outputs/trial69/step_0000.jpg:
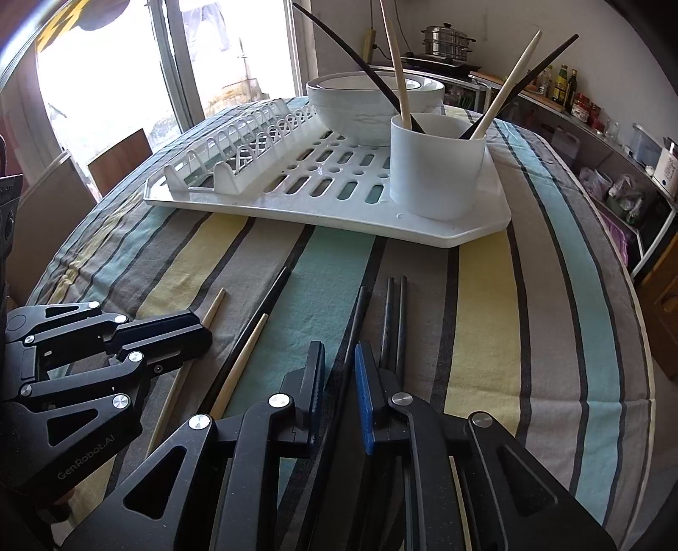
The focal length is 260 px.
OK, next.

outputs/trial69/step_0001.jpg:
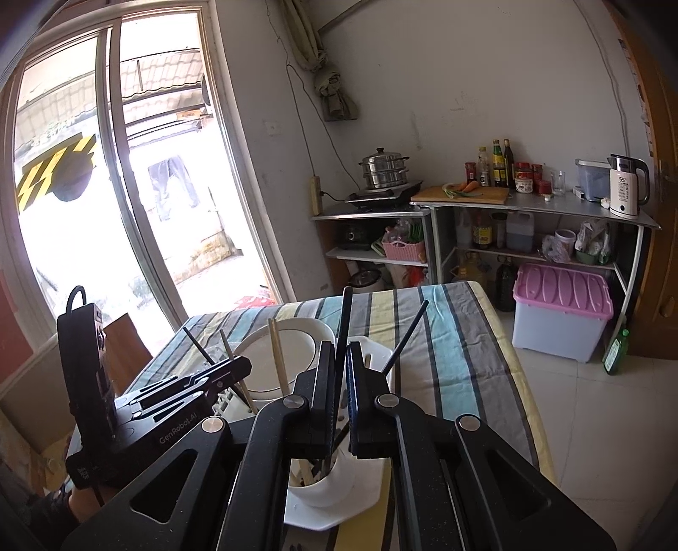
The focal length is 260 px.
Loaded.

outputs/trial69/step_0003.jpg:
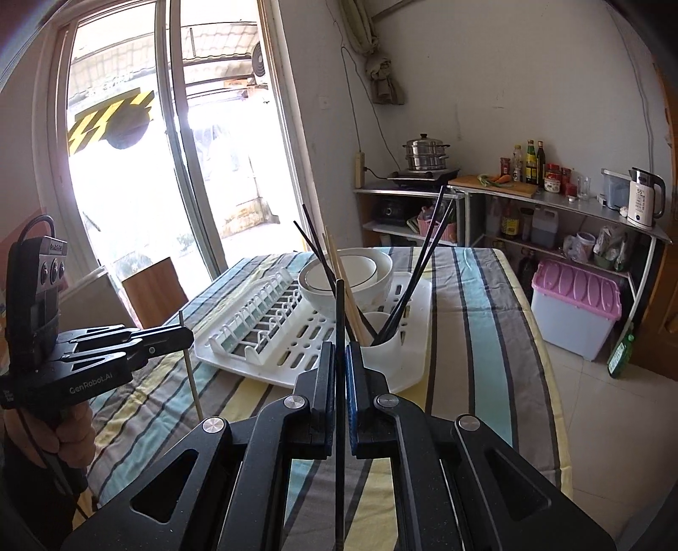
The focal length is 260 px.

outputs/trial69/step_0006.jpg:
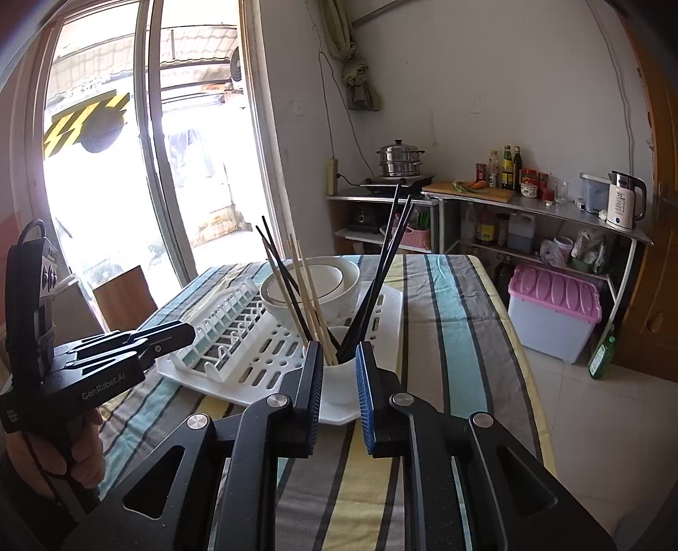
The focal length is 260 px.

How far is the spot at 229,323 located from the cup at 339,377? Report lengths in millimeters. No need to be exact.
282
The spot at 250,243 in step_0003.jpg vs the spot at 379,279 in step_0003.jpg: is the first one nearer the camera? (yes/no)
No
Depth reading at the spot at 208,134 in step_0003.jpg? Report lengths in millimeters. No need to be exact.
2330
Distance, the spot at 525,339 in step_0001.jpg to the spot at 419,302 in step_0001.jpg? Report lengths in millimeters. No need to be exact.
954
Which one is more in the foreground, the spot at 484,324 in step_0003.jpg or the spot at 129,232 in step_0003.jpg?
spot at 484,324 in step_0003.jpg
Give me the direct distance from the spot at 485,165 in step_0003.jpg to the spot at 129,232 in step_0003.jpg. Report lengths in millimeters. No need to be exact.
2043
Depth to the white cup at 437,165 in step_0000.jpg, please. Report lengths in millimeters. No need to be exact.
140
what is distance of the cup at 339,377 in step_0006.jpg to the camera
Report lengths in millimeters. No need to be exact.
251
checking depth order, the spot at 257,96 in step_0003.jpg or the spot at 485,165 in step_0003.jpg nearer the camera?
spot at 485,165 in step_0003.jpg
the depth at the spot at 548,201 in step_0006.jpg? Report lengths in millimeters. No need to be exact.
932
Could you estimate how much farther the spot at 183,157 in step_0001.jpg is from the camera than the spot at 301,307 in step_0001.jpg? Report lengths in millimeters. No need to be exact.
1886
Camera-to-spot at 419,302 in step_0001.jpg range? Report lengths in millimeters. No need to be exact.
484
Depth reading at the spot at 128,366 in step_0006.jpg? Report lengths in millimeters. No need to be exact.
110
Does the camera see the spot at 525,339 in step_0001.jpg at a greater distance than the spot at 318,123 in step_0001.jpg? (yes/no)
No
